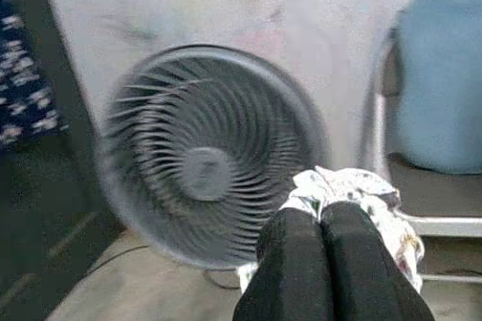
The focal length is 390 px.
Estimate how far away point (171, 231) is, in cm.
45.9
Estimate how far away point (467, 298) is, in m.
1.049
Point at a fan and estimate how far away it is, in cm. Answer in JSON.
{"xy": [208, 130], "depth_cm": 40.8}
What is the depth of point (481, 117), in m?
0.885
